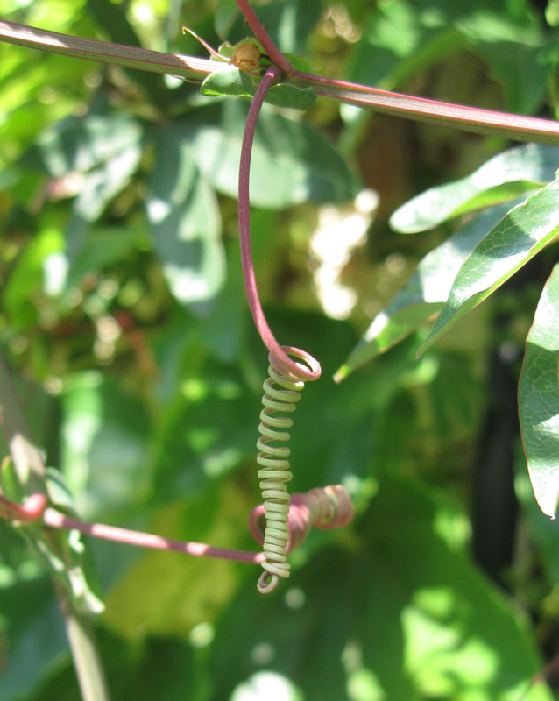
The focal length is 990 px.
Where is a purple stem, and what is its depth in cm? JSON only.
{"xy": [246, 234], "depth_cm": 14.1}
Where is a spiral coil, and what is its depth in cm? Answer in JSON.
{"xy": [277, 461], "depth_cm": 14.8}
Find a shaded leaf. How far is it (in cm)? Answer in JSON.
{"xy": [421, 291], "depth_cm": 17.4}
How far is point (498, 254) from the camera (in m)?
0.148
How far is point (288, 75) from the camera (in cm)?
15.1
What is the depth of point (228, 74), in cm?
14.9
